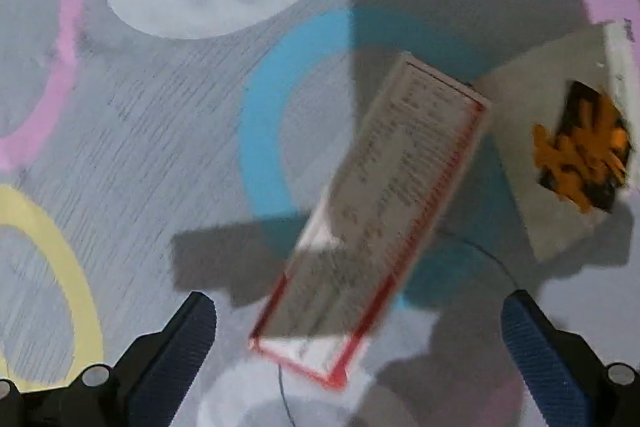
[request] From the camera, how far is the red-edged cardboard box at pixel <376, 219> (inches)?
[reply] about 4.2in
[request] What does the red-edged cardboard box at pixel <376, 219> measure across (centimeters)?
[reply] about 3.2cm
